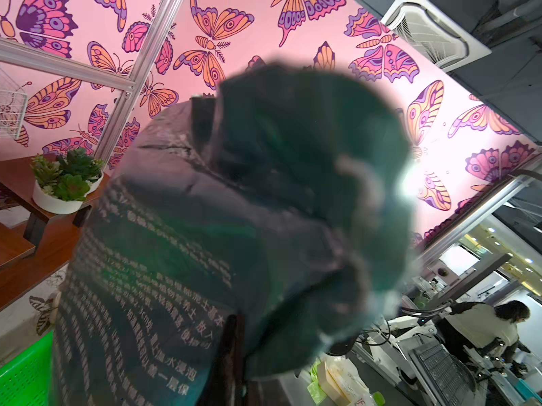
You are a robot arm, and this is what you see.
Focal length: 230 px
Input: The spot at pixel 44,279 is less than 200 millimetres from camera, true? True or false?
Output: False
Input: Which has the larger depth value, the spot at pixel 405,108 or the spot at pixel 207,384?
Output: The spot at pixel 405,108
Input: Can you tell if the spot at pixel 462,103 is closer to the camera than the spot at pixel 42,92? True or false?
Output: False
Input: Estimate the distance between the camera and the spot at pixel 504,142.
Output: Roughly 635 millimetres
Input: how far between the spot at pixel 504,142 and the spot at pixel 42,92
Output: Roughly 1143 millimetres
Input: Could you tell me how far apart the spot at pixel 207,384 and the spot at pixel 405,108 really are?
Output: Roughly 739 millimetres
